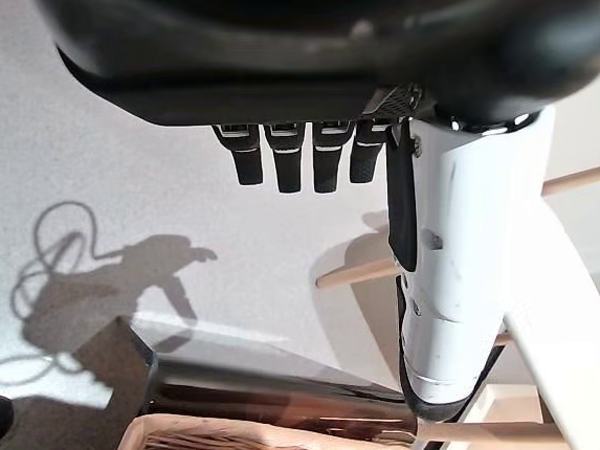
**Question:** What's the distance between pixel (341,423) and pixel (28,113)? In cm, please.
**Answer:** 63.6 cm

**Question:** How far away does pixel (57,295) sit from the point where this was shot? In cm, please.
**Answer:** 49.4 cm

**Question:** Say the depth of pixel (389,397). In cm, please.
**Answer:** 33.1 cm

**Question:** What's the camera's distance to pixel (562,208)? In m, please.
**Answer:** 1.145 m

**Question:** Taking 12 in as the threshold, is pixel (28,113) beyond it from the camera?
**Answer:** yep

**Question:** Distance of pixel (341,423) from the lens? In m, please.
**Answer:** 0.290 m

